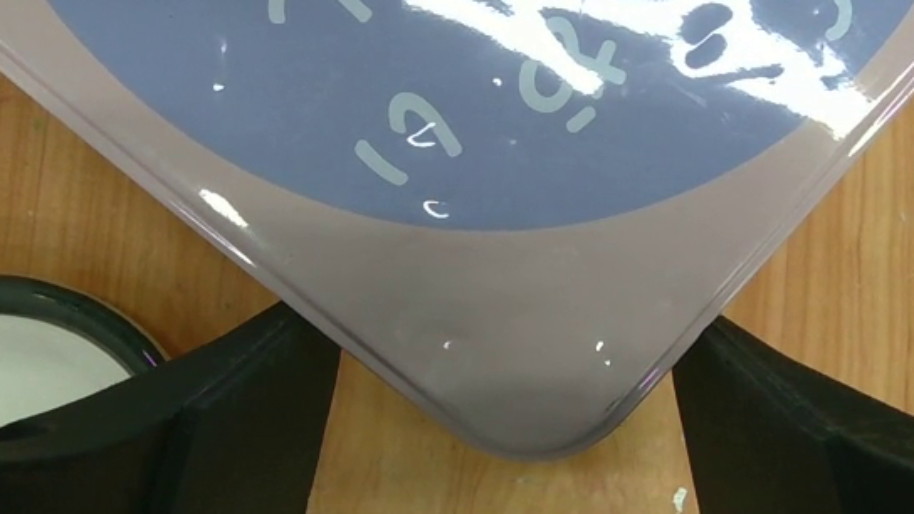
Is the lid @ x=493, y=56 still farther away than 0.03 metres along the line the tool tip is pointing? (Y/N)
N

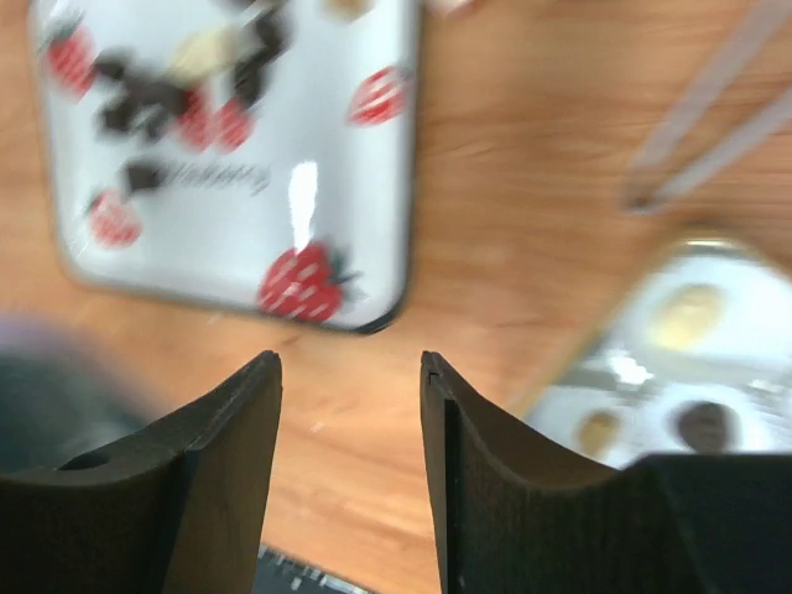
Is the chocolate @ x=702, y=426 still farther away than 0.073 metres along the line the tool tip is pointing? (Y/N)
N

